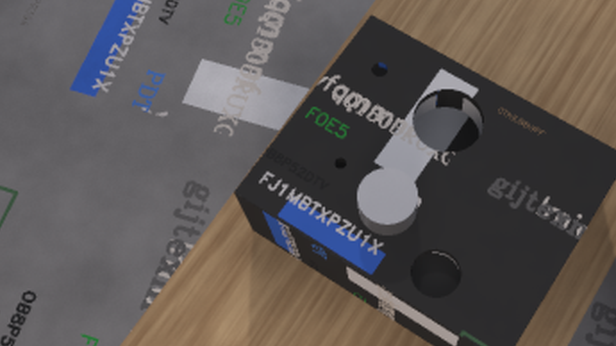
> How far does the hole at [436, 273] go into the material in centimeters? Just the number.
0.7
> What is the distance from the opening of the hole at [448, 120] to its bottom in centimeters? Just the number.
2.0
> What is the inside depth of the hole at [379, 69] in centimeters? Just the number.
0.4
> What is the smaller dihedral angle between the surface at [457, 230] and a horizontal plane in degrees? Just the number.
0
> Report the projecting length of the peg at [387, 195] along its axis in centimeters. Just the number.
1.6
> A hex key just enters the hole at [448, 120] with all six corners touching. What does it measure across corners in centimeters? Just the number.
3.7
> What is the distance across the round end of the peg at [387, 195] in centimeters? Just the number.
2.9
